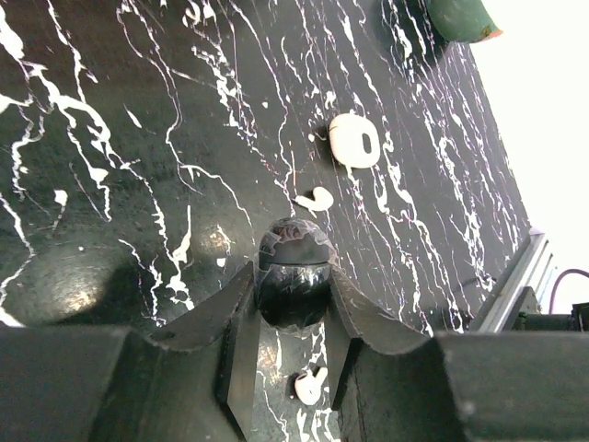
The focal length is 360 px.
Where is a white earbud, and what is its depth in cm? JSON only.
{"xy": [307, 384], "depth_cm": 23.6}
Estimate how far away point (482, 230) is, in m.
0.506
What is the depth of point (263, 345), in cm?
22.7
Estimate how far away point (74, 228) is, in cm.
17.0
